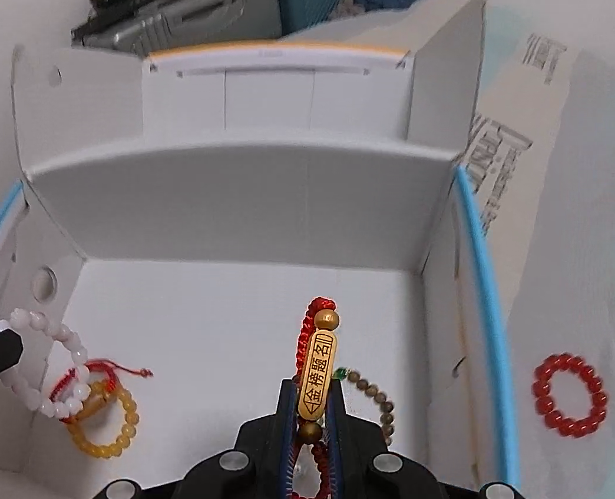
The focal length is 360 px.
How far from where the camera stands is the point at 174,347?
26.2cm

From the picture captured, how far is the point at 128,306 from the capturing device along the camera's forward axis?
287mm

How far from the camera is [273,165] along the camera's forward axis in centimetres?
22.7

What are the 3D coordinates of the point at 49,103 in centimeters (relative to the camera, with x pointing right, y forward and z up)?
(-23.5, 25.3, 14.5)

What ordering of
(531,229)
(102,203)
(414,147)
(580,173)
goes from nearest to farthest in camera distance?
(414,147), (102,203), (531,229), (580,173)

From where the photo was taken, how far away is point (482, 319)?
0.146 metres

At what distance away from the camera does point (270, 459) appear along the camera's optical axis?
0.240 ft

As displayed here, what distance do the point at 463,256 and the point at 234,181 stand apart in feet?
0.498

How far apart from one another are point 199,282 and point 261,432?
0.746 feet

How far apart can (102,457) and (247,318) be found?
16.1cm

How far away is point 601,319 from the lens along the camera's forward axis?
255 mm

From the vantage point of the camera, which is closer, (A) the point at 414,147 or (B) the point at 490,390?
(B) the point at 490,390

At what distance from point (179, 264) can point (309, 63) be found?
0.912 ft

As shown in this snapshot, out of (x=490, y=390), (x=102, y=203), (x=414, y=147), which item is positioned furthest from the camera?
(x=102, y=203)

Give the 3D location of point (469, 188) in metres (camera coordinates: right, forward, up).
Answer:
(0.091, 0.190, 0.037)

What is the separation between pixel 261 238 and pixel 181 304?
3.39 inches

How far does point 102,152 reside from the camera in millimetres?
229

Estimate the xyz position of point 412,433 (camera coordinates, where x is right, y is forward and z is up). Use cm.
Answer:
(7.1, 21.2, -12.1)

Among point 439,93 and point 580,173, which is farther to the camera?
point 580,173

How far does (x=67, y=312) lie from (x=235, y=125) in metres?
0.290

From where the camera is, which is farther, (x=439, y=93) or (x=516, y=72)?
(x=516, y=72)

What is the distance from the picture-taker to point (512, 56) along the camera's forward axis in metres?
0.652

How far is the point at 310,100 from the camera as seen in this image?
0.415 metres
